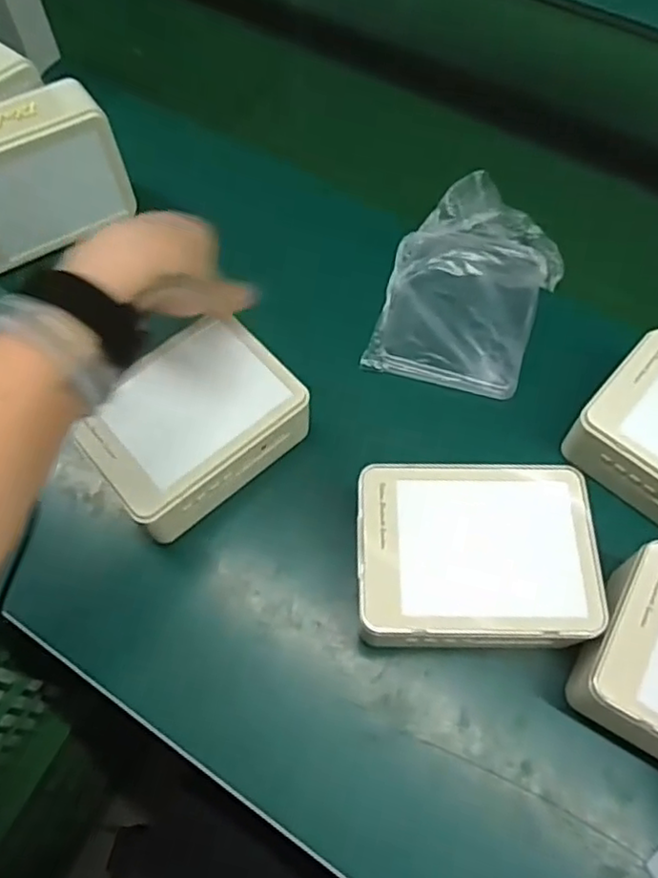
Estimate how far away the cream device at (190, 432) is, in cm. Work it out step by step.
Edge pixels: (111, 488), (276, 358)
Physical size ~ 14.4 cm
Apparent size = sqrt((276 - 111)**2 + (488 - 358)**2) = 210 px
Focal length ~ 640 px
Depth = focal length * physical size / apparent size = 640 * 14.4 / 210 = 43.9 cm
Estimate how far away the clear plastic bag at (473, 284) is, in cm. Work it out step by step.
Edge pixels: (486, 173), (419, 381)
Physical size ~ 17.4 cm
Apparent size = sqrt((486 - 419)**2 + (381 - 173)**2) = 219 px
Depth = focal length * physical size / apparent size = 640 * 17.4 / 219 = 50.8 cm
